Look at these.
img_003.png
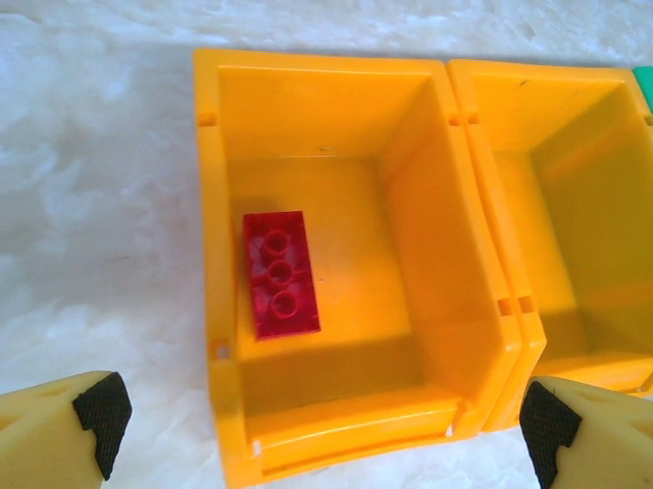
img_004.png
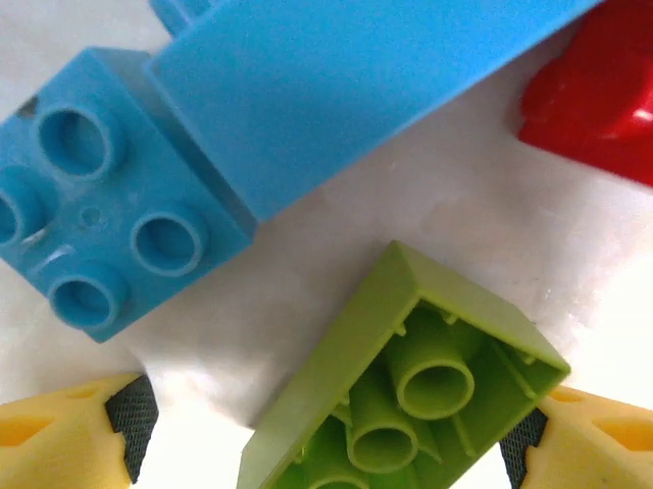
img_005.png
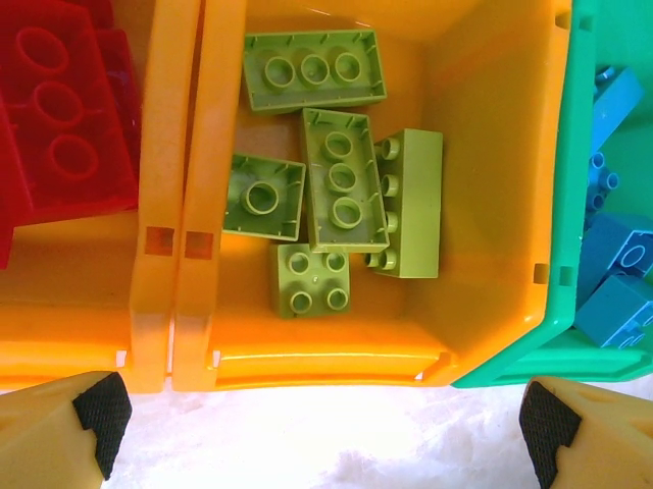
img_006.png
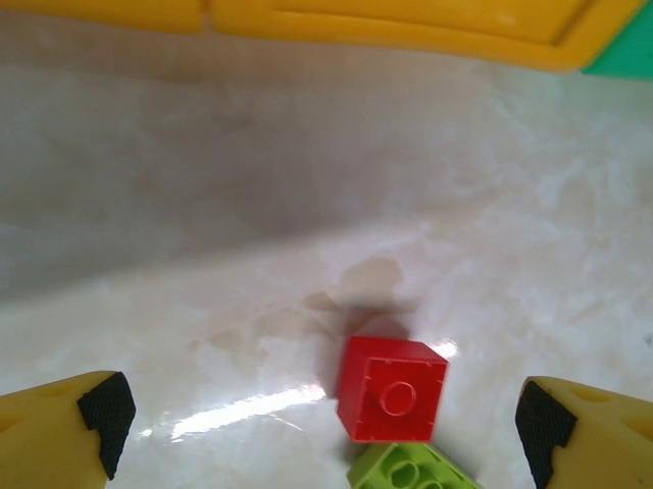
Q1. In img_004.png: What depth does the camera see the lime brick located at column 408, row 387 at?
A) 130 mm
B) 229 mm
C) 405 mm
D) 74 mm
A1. D

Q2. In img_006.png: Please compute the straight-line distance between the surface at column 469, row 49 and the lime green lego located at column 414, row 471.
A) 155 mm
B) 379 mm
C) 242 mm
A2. A

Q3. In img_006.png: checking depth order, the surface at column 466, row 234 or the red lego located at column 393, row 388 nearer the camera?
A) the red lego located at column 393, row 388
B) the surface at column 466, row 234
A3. A

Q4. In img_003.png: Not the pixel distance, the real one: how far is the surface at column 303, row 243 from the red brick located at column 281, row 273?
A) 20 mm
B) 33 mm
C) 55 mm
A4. A

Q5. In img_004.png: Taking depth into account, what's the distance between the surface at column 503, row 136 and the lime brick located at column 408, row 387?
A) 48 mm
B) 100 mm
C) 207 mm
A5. A

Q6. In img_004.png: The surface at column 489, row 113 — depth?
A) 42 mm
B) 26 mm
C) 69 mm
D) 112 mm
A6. C

